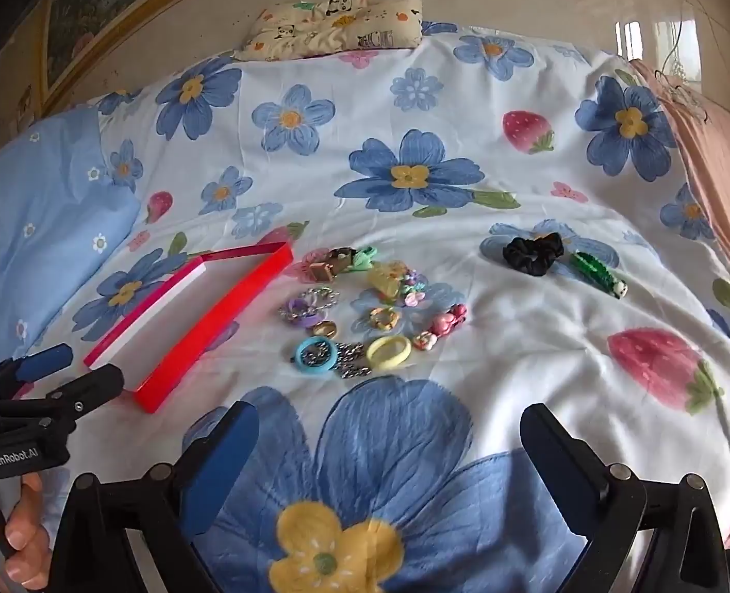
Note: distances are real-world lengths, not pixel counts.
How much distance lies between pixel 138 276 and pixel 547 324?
0.690 metres

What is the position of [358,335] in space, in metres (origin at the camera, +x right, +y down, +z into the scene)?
(-0.006, 0.034, 0.276)

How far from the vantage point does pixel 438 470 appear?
15.2 cm

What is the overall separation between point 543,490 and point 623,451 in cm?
6.2

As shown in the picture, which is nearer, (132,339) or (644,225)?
(132,339)

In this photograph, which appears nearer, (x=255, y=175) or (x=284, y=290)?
(x=284, y=290)

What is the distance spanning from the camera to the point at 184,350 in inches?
10.64

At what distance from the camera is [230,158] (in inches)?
25.57

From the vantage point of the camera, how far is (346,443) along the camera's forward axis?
177mm

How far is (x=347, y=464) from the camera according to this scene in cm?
16.5

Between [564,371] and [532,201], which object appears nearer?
[564,371]

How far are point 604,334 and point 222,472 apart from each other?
286 millimetres

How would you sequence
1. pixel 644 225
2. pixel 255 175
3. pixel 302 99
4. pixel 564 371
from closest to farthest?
1. pixel 564 371
2. pixel 644 225
3. pixel 302 99
4. pixel 255 175

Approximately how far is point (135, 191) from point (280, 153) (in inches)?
19.84

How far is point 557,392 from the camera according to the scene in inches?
7.05

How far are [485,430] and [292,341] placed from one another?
18.7cm

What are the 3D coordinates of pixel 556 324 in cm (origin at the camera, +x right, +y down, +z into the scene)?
(16.4, 2.3, 23.8)

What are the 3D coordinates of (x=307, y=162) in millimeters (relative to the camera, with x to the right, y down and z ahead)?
(-128, -291, 638)

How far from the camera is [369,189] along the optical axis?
590 millimetres

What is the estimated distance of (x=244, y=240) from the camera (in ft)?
1.842

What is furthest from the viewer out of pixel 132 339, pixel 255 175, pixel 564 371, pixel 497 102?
pixel 255 175

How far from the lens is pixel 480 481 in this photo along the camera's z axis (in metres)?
0.141

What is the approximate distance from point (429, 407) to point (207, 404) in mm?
171
